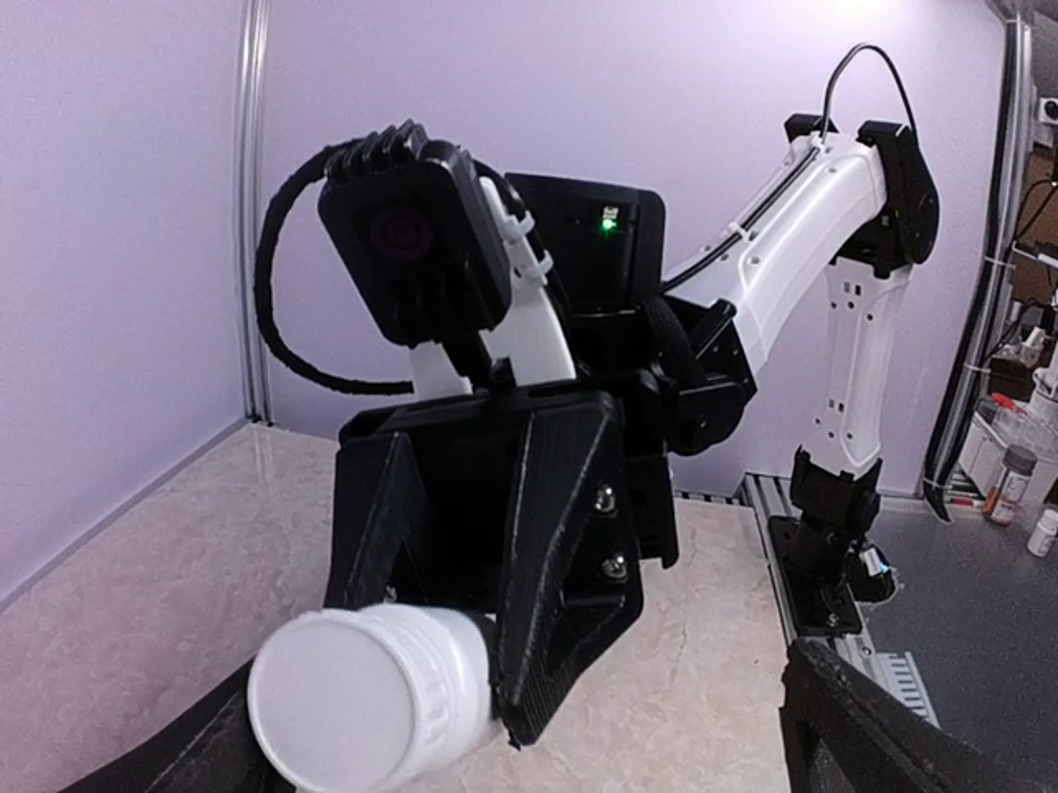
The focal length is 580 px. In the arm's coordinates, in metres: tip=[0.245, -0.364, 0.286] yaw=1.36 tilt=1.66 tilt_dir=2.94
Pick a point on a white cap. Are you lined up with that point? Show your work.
White cap: pixel (369, 698)
Going straight down, the gripper lands at: (537, 685)
Error right in the picture: about -0.024 m
Error up in the picture: about -0.018 m
Picture right, in the arm's axes = (cos(yaw), sin(yaw)) = (cos(1.36), sin(1.36)) = (0.209, 0.978)
Picture up, in the arm's axes = (-sin(yaw), cos(yaw)) = (-0.978, 0.209)
Move = error right * picture right + error up * picture up = -0.024 * (0.209, 0.978) + (-0.018) * (-0.978, 0.209) = (0.013, -0.027) m
Goal = tip + move = (0.245, -0.364) + (0.013, -0.027) = (0.258, -0.391) m
Distance to move = sqrt(0.013^2 + (-0.027)^2) = 0.030 m
Lined up (within 0.02 m)? 0.030 >= 0.02, so no
